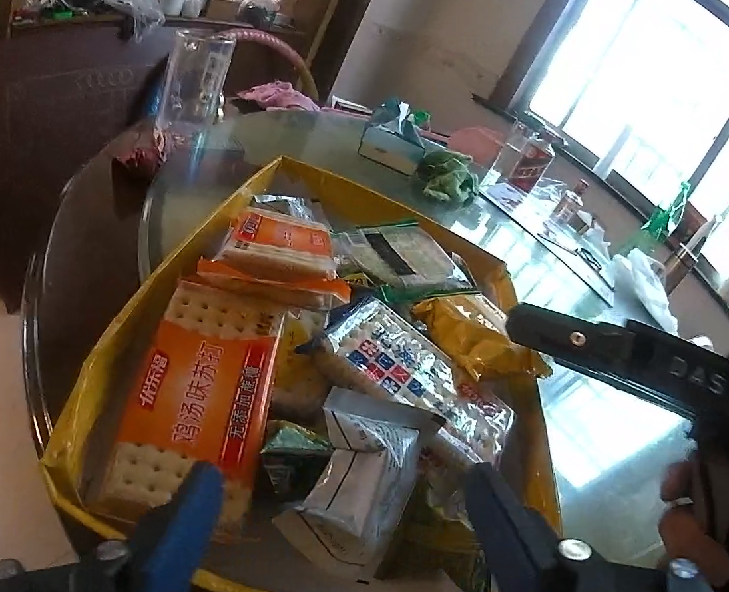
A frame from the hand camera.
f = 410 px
From the viewpoint of this photo, the smaller orange cracker pack located at (x=279, y=245) is 204 millimetres away.
In this image, the depth of the big orange cracker pack located at (x=199, y=401) is roughly 146 millimetres.
The yellow tray located at (x=72, y=421) appears at a camera distance of 110 millimetres.
